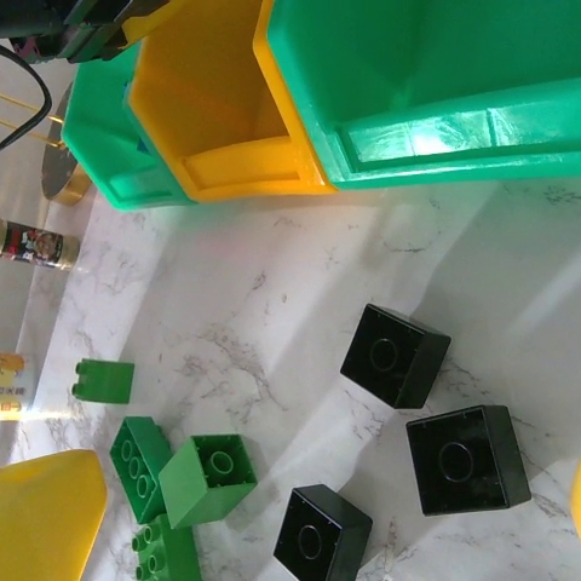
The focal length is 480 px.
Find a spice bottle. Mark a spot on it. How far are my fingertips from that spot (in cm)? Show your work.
Where the fingertips would meet: at (338, 478), depth ≈ 9.3 cm
Spice bottle: at (15, 239), depth ≈ 46.1 cm
Ahead = object depth - fingertip depth = 46.1 - 9.3 = 36.8 cm
Right of the fingertips ≈ -31.3 cm
Down from the fingertips ≈ -9.0 cm
Straight-line distance = √(ahead² + right² + down²) = √(36.8² + (-31.3)² + (-9.0)²) = 49.1 cm
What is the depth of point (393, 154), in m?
0.18
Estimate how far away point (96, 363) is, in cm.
36.0
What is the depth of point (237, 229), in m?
0.31
